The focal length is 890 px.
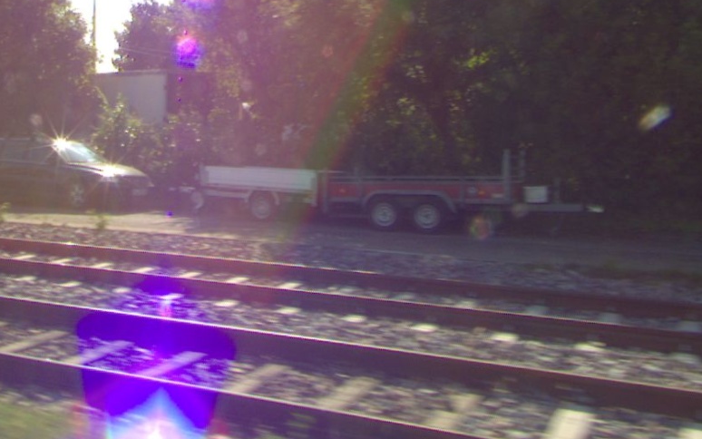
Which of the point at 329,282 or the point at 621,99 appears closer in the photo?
the point at 329,282

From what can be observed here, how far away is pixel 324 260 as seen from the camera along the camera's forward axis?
11208 millimetres

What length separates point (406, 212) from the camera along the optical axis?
51.3 feet

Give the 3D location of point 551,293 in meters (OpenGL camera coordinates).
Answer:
(1.89, -0.66, -9.38)

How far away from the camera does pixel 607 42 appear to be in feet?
49.6

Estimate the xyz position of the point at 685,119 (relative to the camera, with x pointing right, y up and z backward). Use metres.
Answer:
(5.16, 1.58, -15.37)

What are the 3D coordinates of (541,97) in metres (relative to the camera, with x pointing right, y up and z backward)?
(3.13, 2.00, -15.83)

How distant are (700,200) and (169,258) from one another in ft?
31.0

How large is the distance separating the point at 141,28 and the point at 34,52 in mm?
24699

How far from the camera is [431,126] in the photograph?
1807 cm

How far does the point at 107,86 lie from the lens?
951 inches

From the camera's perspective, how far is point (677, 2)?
16.3 metres

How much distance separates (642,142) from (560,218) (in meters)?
2.00

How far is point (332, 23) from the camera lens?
628 inches

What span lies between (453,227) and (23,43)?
12.7 metres

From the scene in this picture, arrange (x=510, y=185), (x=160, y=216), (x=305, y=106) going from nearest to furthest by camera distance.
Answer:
(x=510, y=185) < (x=160, y=216) < (x=305, y=106)

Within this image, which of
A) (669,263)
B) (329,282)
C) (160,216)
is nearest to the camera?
(329,282)

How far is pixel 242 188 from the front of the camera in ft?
53.8

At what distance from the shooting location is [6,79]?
22.0 metres

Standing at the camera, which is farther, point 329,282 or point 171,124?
point 171,124

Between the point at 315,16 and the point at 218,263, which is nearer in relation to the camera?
the point at 218,263

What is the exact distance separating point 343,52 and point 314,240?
416 cm

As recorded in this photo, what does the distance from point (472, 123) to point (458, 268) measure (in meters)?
7.77
